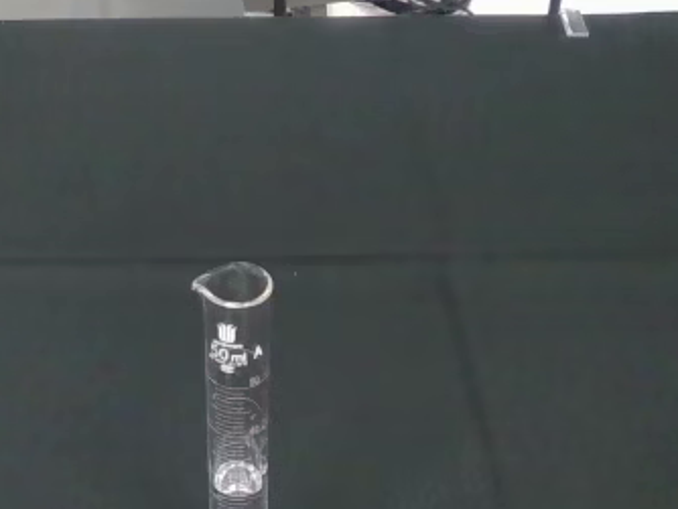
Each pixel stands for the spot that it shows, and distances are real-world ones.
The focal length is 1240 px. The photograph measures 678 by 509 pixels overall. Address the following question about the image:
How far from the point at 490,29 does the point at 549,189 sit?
0.771ft

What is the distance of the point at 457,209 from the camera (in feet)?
2.817

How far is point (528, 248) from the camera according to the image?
82.7 centimetres

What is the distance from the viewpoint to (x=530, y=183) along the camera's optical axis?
0.887 metres

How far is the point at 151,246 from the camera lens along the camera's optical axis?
0.809m

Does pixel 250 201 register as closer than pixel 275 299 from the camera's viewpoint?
No

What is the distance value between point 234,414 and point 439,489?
0.193 m

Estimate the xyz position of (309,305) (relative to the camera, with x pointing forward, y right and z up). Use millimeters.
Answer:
(771, -18, -32)

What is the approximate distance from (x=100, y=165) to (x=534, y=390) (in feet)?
1.163

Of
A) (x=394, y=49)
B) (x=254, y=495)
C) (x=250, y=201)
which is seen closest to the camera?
(x=254, y=495)

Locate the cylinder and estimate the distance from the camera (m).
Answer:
(240, 455), 0.518 m

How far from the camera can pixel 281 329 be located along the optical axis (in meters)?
0.750

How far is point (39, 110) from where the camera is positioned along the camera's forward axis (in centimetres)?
93.5

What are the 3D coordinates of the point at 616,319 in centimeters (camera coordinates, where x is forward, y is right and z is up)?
(77.4, 16.9, -4.0)

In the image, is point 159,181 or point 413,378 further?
point 159,181

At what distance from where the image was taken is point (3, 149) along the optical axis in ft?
2.924

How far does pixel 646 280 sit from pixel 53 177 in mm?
406

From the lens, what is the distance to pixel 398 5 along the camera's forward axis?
8.365 feet
